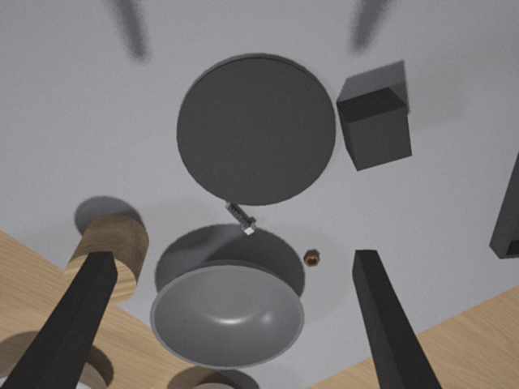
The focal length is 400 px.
<question>How much lateral travel brings the tool tip in line with the coaster at (255, 131)?</question>
<answer>0.007 meters right</answer>
<question>Gripper aimed at the cylinder at (123, 247), within 0.038 meters?
(A) No
(B) Yes</question>
<answer>A</answer>
<question>What lateral correction lines the TCP up with the bowl at (227, 315)?</question>
<answer>0.015 meters left</answer>
<question>does the gripper need to shift right to line up with the nut at (312, 262)
(A) No
(B) Yes</question>
<answer>B</answer>
<question>would 0.07 meters of forward travel leave the gripper short of the point at (170, 366)
(A) No
(B) Yes</question>
<answer>B</answer>
<question>Right or left: which way to slide the gripper toward the cube at (375, 128)?
(A) left
(B) right</question>
<answer>B</answer>
